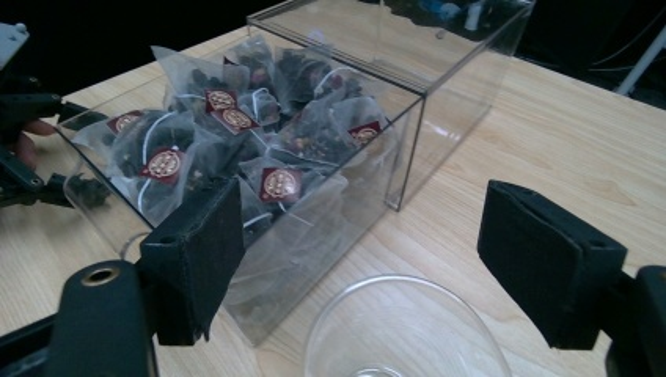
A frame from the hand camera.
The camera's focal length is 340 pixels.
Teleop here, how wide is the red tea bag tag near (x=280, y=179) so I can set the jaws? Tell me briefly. The red tea bag tag near (x=280, y=179): about 0.019 meters.
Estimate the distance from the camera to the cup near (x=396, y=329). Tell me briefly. Looks like 0.213 meters.
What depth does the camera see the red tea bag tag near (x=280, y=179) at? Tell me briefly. The depth is 0.169 meters.
